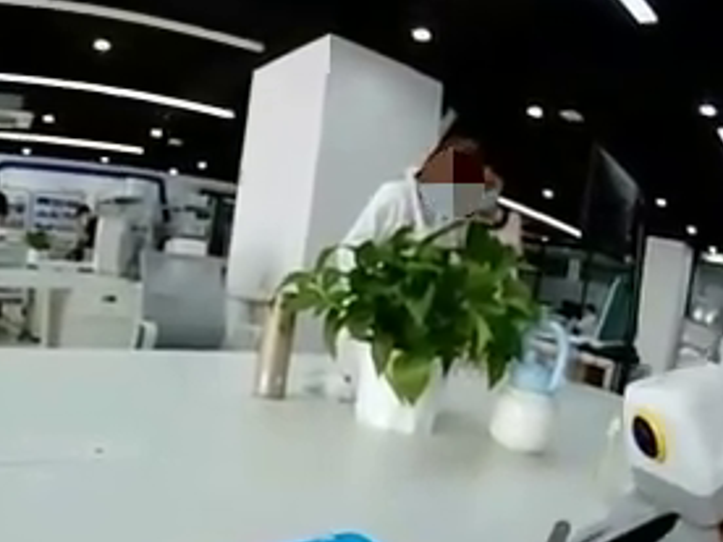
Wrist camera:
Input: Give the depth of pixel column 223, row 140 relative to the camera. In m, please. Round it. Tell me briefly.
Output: Estimated at 5.1 metres.
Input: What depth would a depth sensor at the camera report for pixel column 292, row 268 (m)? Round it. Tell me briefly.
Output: It's about 3.2 metres away.
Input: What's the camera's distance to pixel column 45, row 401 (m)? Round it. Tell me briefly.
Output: About 0.7 metres.
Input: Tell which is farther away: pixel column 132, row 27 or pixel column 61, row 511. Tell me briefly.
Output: Pixel column 132, row 27 is further away.
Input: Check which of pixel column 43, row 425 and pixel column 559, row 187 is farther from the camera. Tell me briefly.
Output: Pixel column 559, row 187 lies farther out.
